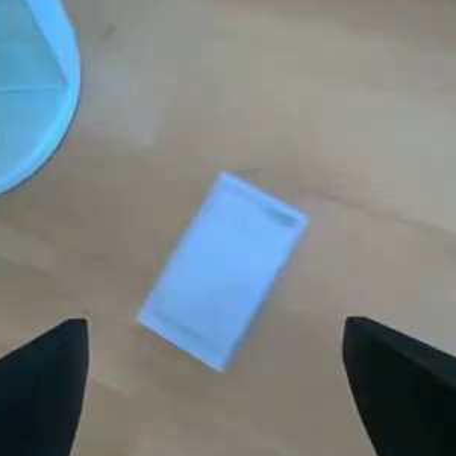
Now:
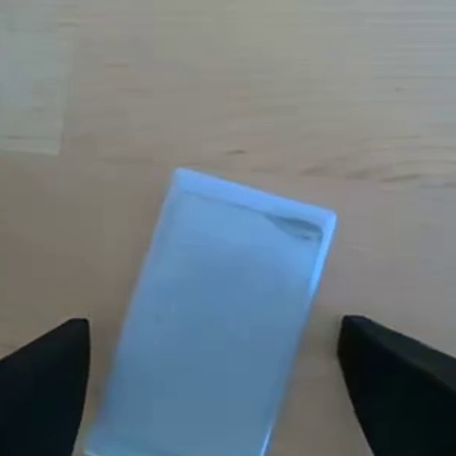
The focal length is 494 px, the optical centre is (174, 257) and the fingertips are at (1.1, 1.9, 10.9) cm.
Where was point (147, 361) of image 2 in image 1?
[182, 277]
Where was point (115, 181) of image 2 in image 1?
[182, 170]
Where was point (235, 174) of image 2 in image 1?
[255, 182]
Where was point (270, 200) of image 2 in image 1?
[272, 201]
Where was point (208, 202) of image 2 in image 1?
[234, 194]
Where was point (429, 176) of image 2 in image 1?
[371, 207]
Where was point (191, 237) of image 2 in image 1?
[223, 212]
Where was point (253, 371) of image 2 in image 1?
[242, 295]
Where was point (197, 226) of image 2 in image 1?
[228, 206]
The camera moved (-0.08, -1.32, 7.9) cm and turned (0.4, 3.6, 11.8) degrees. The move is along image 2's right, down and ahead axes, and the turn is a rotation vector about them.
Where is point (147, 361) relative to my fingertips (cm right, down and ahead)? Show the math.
Match in image 1: (182, 277)
Lens distortion: small
Corrected for the turn = (182, 277) rotated by (-0.4, -3.6, -11.8) degrees = (155, 282)
Parallax in y = 282 - 361 = -79 px
Pixels from centre = 282 - 257 = 25 px
Depth = (focal length * move down - pixels from centre * move ahead) / parallax = (494 * (-1.32) - 25 * 7.9) / (-79) = (-652.08 - 197.5) / (-79) = -849.58 / (-79) = 10.8 cm
Right of the camera = (x - centre x) * depth / focal length = (147 - 174) * 10.8 / 494 = -0.6 cm
Down from the camera = (y - centre y) * depth / focal length = (361 - 257) * 10.8 / 494 = 2.3 cm
From the fingertips = (right, down, depth) - fingertips = (-0.6, 2.3, 10.8) - (1.1, 1.9, 10.9) = (-1.7, 0.4, -0.1) cm
Would closing now pinch that exact spot? yes
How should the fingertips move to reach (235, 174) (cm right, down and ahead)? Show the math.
Match in image 1: (255, 182)
Lens distortion: small
Corrected for the turn = (255, 182) rotated by (-0.4, -3.6, -11.8) degrees = (207, 174)
Parallax in x = 207 - 235 = -28 px
Pixels from centre = 207 - 174 = 33 px
Depth = (focal length * move right - pixels from centre * move ahead) / parallax = (494 * (-0.08) - 33 * 7.9) / (-28) = (-39.52 - 260.7) / (-28) = -300.22 / (-28) = 10.7 cm
Right of the camera = (x - centre x) * depth / focal length = (235 - 174) * 10.7 / 494 = 1.3 cm
Down from the camera = (y - centre y) * depth / focal length = (174 - 257) * 10.7 / 494 = -1.8 cm
From the fingertips = (right, down, depth) - fingertips = (1.3, -1.8, 10.7) - (1.1, 1.9, 10.9) = (0.2, -3.7, -0.2) cm
Would closing now pinch that exact spot? no
